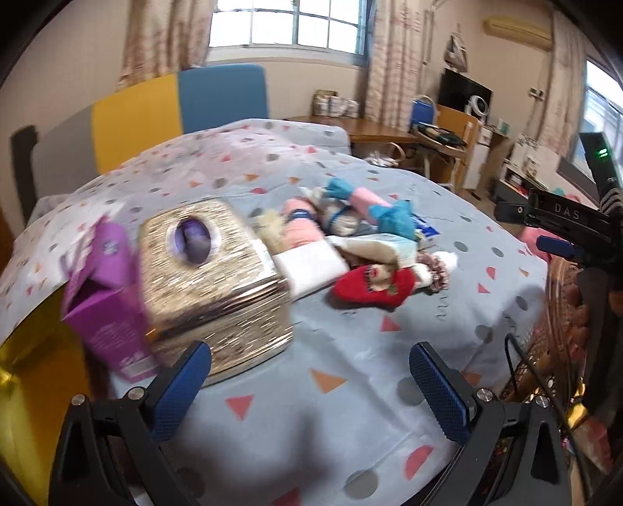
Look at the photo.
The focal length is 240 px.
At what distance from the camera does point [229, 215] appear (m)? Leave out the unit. 0.224
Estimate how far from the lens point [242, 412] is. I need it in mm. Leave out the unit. 180
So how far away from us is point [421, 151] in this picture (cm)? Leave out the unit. 143.8
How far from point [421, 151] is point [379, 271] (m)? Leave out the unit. 1.627
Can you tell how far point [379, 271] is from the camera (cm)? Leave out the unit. 27.0
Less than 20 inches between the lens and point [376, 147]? No.
